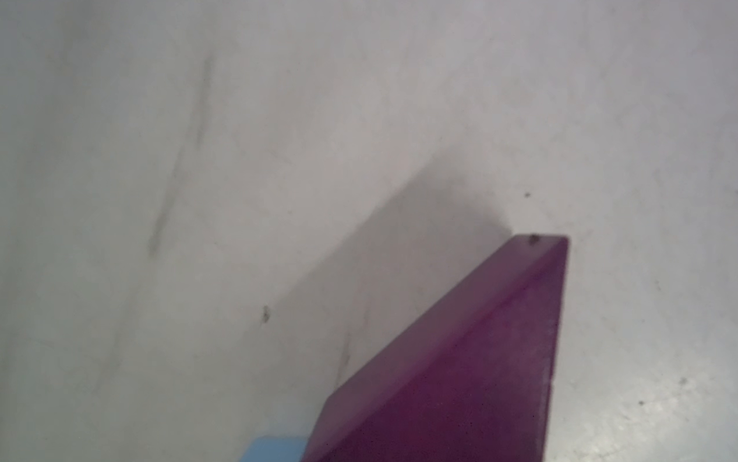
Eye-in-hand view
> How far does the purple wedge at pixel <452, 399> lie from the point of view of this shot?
5.9 centimeters.
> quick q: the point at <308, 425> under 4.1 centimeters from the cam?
No.
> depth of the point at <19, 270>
8.9 centimeters.
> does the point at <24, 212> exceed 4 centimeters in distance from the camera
Yes.
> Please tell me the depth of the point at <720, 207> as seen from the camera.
8.5 centimeters.
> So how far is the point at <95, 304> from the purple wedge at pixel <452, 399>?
8.3 centimeters.
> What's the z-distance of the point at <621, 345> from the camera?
8.6 centimeters.
